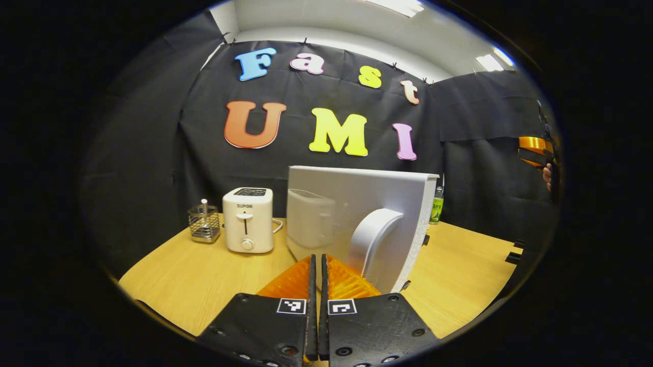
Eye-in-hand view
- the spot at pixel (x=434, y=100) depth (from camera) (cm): 113.2
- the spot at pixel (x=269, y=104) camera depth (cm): 73.0
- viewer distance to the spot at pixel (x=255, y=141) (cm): 72.3
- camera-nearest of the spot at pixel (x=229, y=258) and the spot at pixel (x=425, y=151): spot at pixel (x=229, y=258)
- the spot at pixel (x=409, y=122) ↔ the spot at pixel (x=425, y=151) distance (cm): 28.5
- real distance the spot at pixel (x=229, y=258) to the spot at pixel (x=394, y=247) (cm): 35.4
